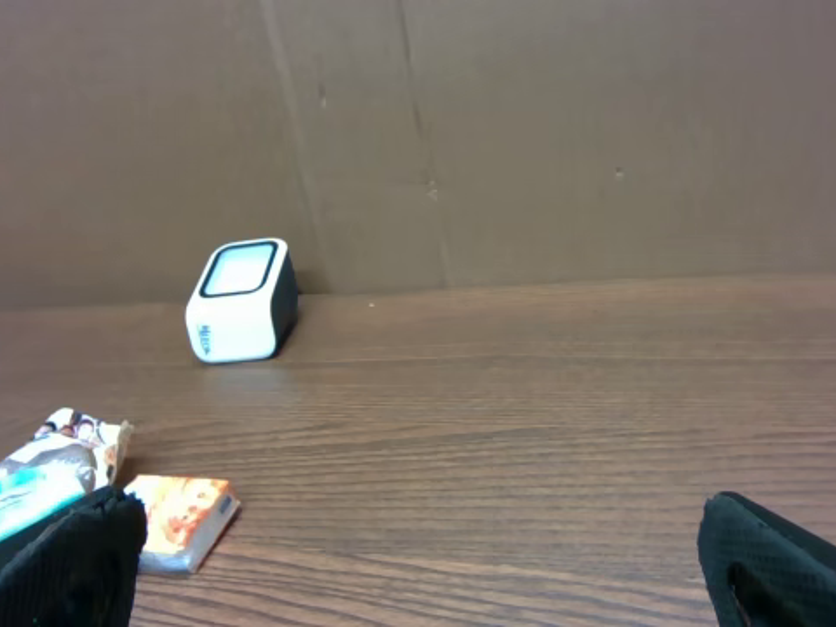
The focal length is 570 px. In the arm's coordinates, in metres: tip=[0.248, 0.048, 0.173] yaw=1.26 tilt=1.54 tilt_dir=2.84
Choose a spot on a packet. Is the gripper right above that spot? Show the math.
Packet: at (16, 488)
Where the gripper would land: below the image
Error right in the image ≈ -0.272 m
Error up in the image ≈ 0.180 m
Image right, in the arm's axes = (cos(yaw), sin(yaw)) = (cos(1.26), sin(1.26)) = (0.306, 0.952)
Image up, in the arm's axes = (-sin(yaw), cos(yaw)) = (-0.952, 0.306)
Move = error right × image right + error up × image up = -0.272 × (0.306, 0.952) + 0.180 × (-0.952, 0.306) = (-0.255, -0.204) m
Target = tip + move = (0.248, 0.048) + (-0.255, -0.204) = (-0.007, -0.156) m
Length of the move = √((-0.255)² + (-0.204)²) = 0.327 m
Lined up (within 0.02 m)? 0.327 ≥ 0.02, so no
